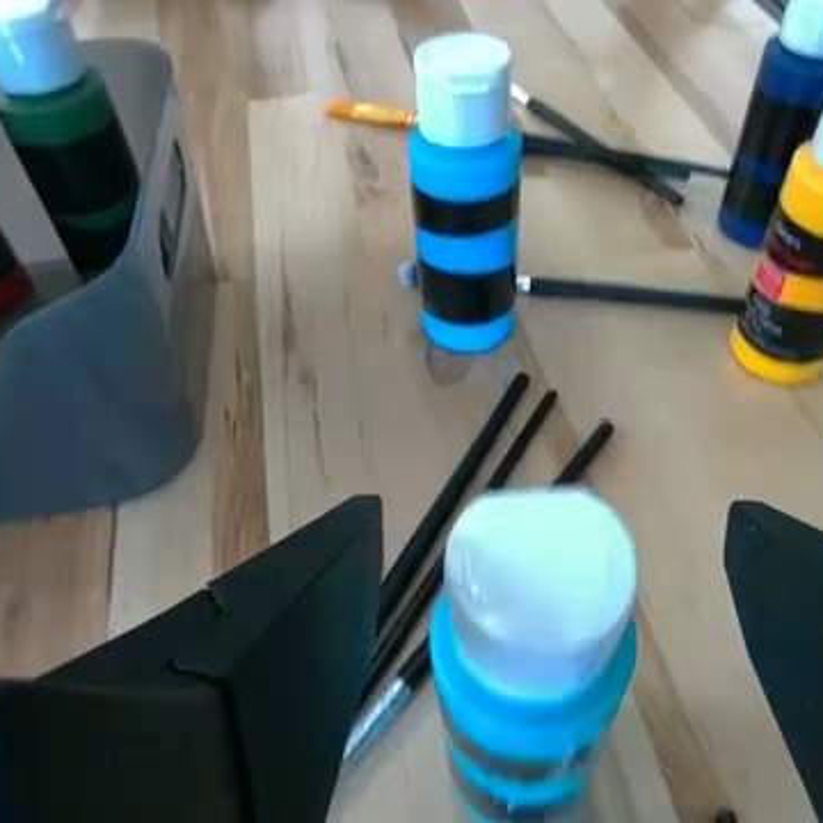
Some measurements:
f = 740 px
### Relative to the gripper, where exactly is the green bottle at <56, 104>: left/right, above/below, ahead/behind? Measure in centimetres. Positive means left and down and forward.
(+14.3, -6.9, +14.3)

